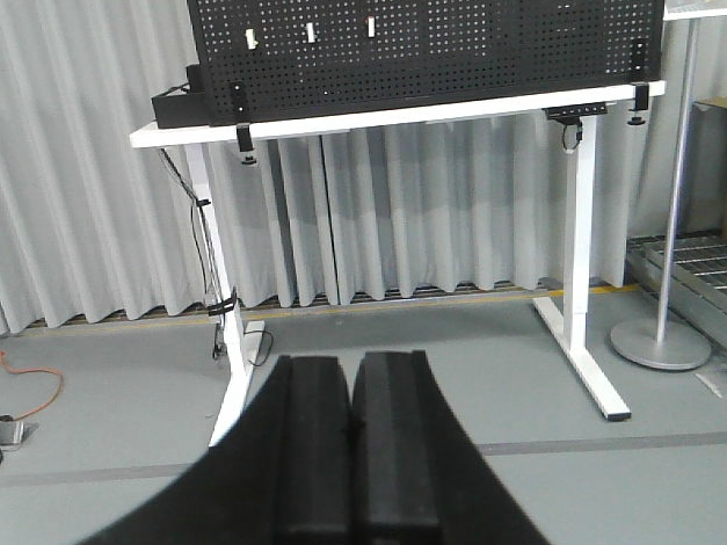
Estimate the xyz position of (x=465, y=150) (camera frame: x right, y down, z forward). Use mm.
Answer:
(361, -433, 2015)

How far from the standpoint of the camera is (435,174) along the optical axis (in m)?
2.024

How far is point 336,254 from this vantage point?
2100 mm

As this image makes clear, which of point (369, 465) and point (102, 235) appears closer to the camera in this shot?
point (369, 465)

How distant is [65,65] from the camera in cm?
186.7

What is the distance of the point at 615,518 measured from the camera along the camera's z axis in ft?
4.053

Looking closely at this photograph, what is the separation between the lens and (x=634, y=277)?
2195 millimetres

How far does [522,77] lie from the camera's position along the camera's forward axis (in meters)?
1.242

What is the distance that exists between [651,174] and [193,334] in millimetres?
1818

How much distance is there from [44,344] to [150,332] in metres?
0.394

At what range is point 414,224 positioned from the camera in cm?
212.2

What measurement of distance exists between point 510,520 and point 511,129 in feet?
6.733

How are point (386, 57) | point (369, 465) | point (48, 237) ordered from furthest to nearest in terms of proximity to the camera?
point (48, 237)
point (386, 57)
point (369, 465)

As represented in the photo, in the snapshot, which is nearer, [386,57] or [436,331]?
[386,57]

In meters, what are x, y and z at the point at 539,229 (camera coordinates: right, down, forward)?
(0.651, -0.161, 2.129)

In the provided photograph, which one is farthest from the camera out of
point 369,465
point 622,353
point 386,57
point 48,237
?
point 48,237

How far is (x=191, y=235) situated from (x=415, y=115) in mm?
1207

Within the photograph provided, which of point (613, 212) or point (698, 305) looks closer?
point (698, 305)

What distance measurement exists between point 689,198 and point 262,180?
5.349ft

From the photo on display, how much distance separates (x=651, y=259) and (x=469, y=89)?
1.167 m

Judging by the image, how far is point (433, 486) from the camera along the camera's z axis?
0.082 meters

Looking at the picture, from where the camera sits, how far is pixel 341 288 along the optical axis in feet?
7.063

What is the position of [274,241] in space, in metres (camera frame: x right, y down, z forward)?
(-0.328, -0.112, 2.087)
